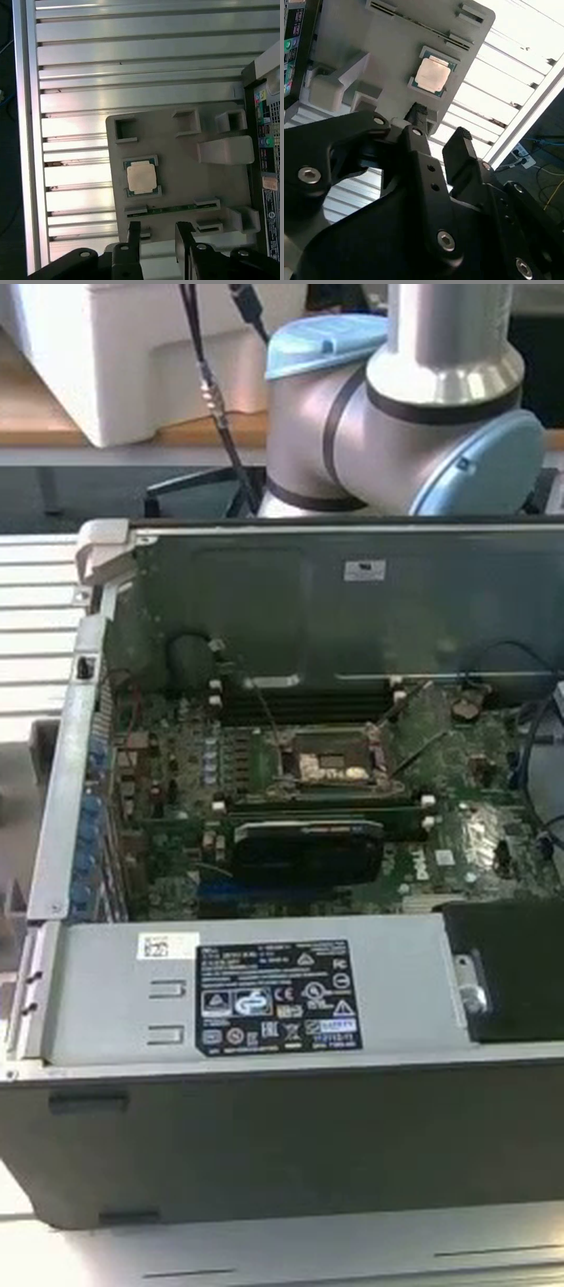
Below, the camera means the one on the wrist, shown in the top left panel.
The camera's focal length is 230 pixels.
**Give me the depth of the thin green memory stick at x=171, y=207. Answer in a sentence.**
Measured from the camera, the thin green memory stick at x=171, y=207 is 36.2cm away.

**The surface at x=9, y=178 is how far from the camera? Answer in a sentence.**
The surface at x=9, y=178 has a depth from the camera of 117.4cm.

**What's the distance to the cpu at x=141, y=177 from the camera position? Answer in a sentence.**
The cpu at x=141, y=177 is at a depth of 35.1cm.

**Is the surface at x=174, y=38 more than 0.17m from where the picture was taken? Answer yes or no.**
Yes

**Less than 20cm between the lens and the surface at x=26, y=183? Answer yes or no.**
No

